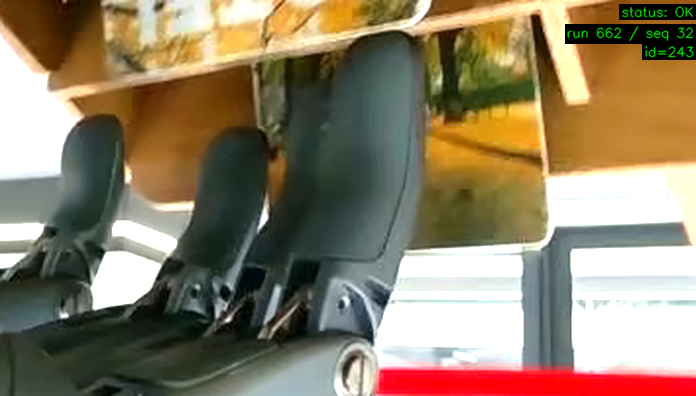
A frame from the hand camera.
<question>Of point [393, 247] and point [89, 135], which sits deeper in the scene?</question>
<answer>point [89, 135]</answer>
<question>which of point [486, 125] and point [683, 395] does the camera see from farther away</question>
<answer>point [683, 395]</answer>
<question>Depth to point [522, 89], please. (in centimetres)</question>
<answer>14.3 centimeters</answer>
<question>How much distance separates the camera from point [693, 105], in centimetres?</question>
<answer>13.7 centimeters</answer>
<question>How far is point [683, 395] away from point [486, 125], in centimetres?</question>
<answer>107.4 centimeters</answer>
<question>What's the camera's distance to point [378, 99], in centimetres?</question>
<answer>13.2 centimeters</answer>
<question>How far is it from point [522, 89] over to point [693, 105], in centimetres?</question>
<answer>2.5 centimeters</answer>
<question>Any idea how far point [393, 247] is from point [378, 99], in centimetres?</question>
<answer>2.3 centimeters</answer>
